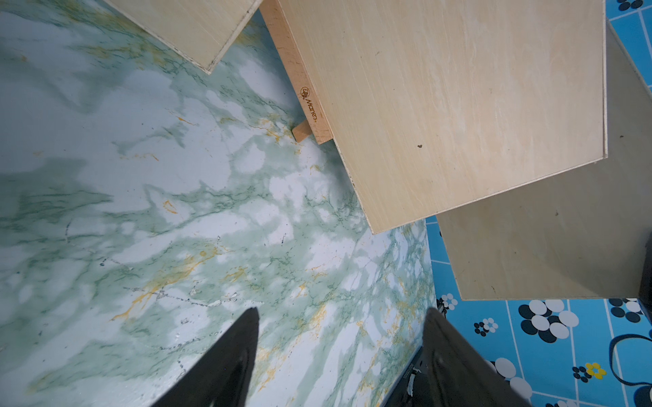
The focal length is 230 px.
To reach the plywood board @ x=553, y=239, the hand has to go right.
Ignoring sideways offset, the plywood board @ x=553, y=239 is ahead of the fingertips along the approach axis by twenty centimetres.
